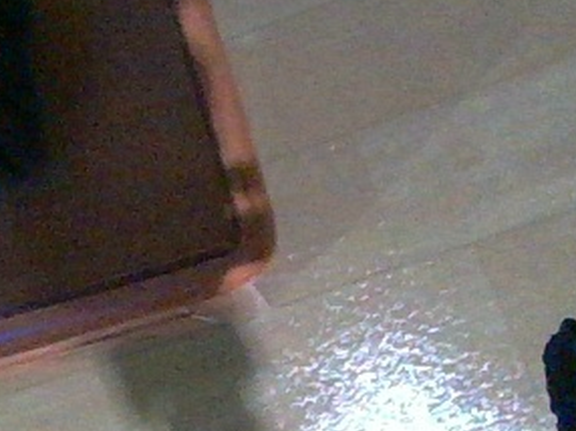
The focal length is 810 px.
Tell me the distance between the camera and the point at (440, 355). 0.689 m
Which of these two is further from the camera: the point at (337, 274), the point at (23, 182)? the point at (337, 274)
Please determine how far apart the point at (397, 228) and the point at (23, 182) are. 0.519 m
